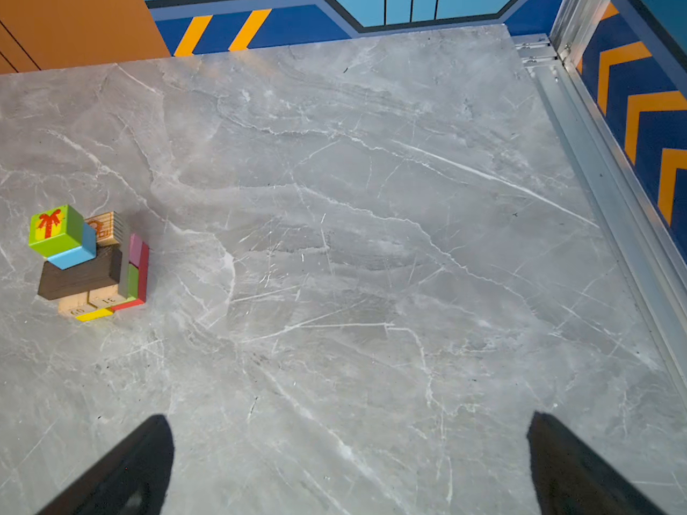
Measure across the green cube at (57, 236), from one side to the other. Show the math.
Physical span: about 3.3 cm
Edges: (49, 210), (62, 252)
Span in the image = sqrt((62 - 49)^2 + (252 - 210)^2) = 44 px
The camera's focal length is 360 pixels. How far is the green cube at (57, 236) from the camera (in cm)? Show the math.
Depth = focal length * physical span / span in the image = 360 * 3.3 / 44 = 27.0 cm
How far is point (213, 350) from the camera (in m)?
0.325
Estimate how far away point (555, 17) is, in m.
0.531
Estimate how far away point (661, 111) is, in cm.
40.2
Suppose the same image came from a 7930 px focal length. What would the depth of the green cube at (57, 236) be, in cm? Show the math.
Depth = focal length * physical span / span in the image = 7930 * 3.3 / 44 = 594.8 cm
